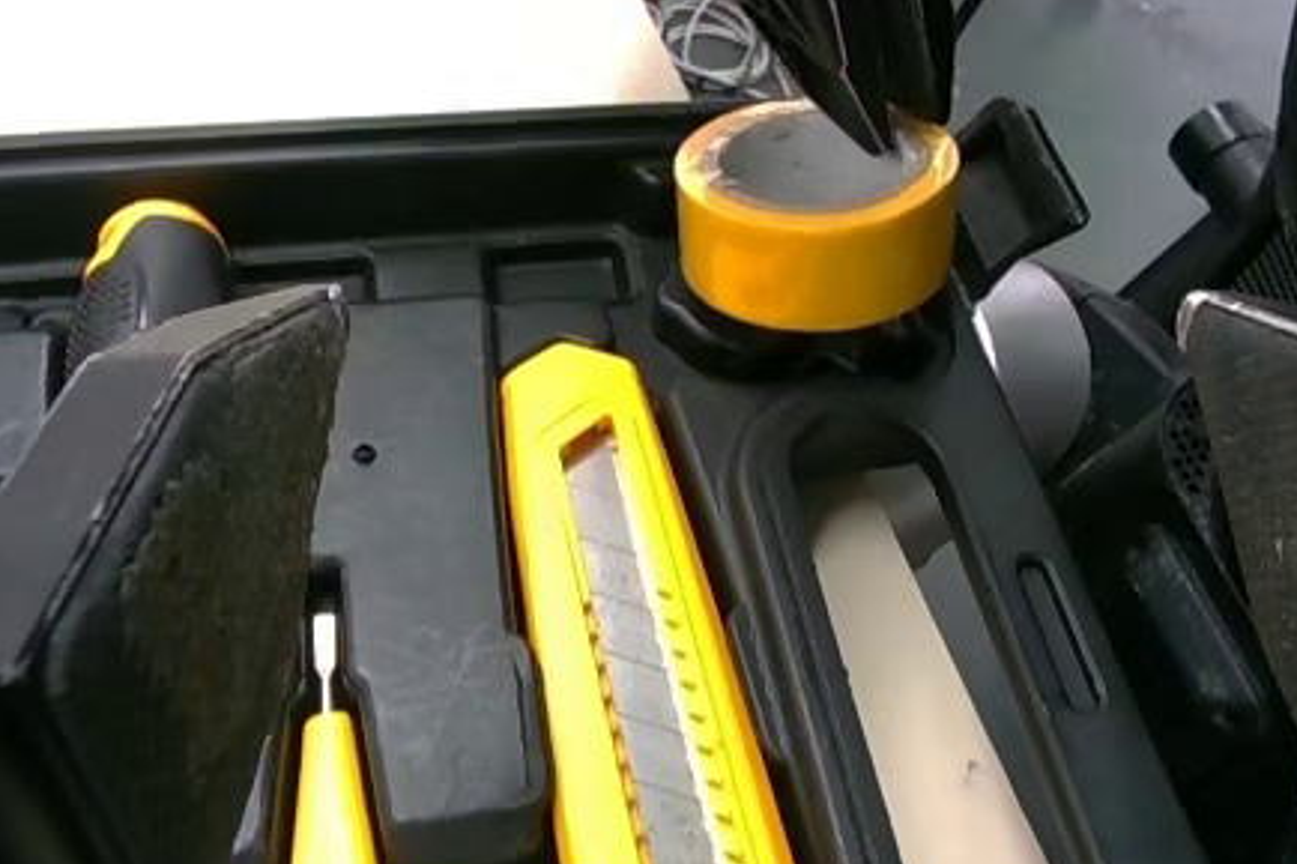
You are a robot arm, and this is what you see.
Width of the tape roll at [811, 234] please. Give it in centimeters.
5.0

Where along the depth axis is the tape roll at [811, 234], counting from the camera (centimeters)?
20.4

